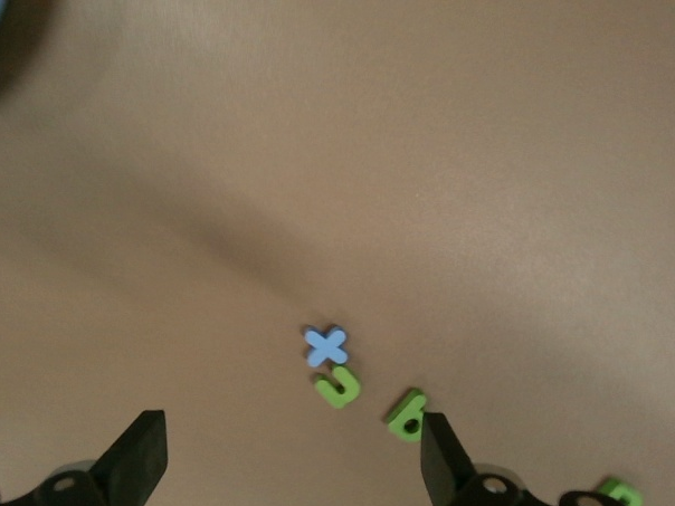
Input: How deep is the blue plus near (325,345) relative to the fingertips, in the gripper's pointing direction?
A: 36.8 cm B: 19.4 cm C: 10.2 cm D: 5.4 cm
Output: C
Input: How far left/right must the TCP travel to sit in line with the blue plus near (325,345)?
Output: Right by 1.3 cm
